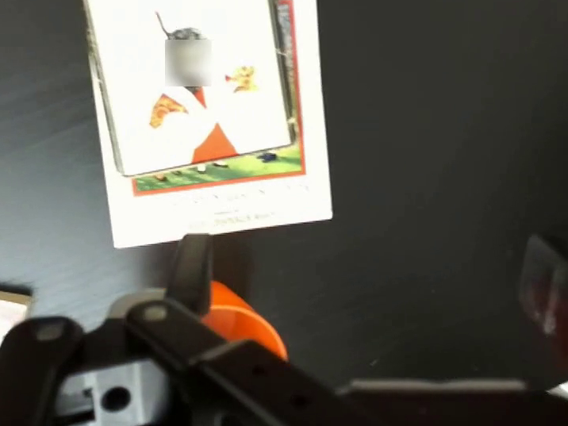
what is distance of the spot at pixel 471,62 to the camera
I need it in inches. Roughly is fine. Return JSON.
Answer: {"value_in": 16}
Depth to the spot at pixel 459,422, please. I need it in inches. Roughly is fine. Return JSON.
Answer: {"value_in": 4}
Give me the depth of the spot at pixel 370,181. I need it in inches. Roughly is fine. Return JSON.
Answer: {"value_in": 15}
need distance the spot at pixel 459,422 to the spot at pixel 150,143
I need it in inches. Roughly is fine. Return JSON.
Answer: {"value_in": 11}
